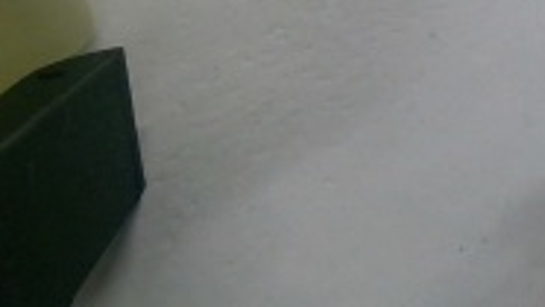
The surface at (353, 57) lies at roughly 10.6 centimetres from the camera.
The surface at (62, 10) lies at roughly 10.4 centimetres from the camera.
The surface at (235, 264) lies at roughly 9.8 centimetres from the camera.
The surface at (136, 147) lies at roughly 10.1 centimetres from the camera.
